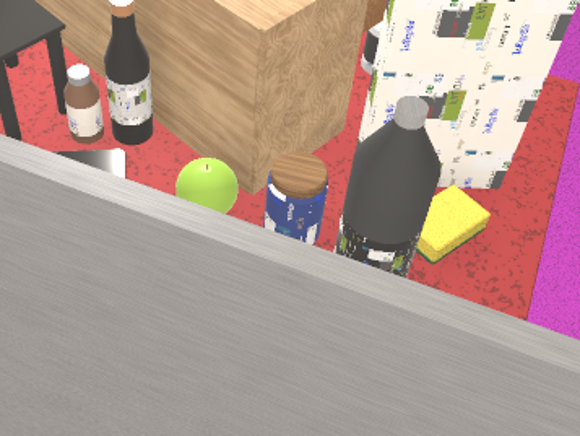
**What's the depth of the spot at x=543, y=124 in this frame?
[A] 99.0 inches [B] 48.5 inches**
B

**What's the depth to the sponge at pixel x=450, y=223?
[A] 41.4 inches [B] 23.7 inches [C] 7.8 inches [D] 13.6 inches**
A

**Depth to the box at pixel x=470, y=54, please.
[A] 8.1 inches [B] 3.8 inches [C] 17.5 inches [D] 37.6 inches**
D

